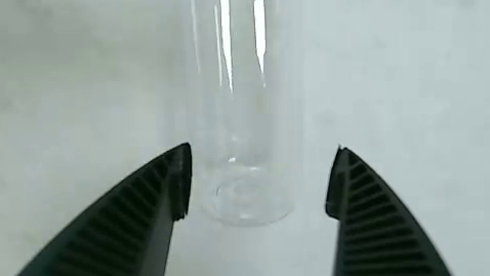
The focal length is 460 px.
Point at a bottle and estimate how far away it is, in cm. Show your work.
Pixel: (238, 6)
Opposite edges: (185, 52), (295, 46)
Apparent span = sqrt((295 - 185)^2 + (52 - 46)^2) = 110 px
Physical span: about 4.4 cm
Depth = focal length * physical span / apparent span = 460 * 4.4 / 110 = 18.4 cm
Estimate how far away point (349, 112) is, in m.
0.19
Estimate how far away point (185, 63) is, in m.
0.18
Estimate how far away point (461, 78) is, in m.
0.19
